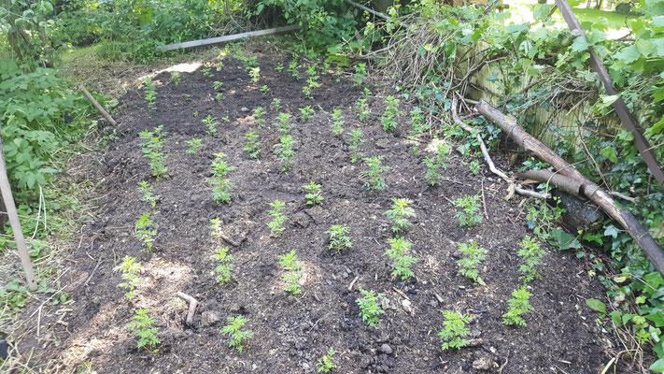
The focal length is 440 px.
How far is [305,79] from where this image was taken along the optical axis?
626cm

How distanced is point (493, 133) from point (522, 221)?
1082mm

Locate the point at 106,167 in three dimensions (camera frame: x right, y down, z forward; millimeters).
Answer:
(-2329, -198, 4504)

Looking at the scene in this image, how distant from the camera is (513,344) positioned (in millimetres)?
2518

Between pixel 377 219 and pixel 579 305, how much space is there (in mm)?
1500

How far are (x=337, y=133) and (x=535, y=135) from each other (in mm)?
1965

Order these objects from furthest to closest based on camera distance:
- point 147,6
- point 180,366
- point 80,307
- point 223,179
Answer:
point 147,6 → point 223,179 → point 80,307 → point 180,366

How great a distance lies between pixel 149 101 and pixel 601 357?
5459 millimetres

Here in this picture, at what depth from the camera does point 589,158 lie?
3.41 meters

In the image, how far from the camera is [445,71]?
532cm

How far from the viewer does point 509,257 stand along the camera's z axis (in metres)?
3.15

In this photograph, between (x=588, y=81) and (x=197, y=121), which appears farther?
(x=197, y=121)

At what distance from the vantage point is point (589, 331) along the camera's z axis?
2.65 metres

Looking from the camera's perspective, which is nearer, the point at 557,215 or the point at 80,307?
the point at 80,307

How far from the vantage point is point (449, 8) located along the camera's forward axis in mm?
5391

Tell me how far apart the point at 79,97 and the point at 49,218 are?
2.30m

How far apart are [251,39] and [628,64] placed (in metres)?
6.14

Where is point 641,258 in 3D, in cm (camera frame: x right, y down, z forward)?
(207, 48, 292)

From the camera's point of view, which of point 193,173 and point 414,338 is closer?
point 414,338

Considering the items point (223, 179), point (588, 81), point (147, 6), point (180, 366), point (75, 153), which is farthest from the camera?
point (147, 6)

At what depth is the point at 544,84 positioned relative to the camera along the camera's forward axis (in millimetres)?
3848

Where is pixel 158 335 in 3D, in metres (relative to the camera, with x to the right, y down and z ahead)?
(-1.01, 0.86, 2.54)

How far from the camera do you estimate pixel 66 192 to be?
4.14 metres
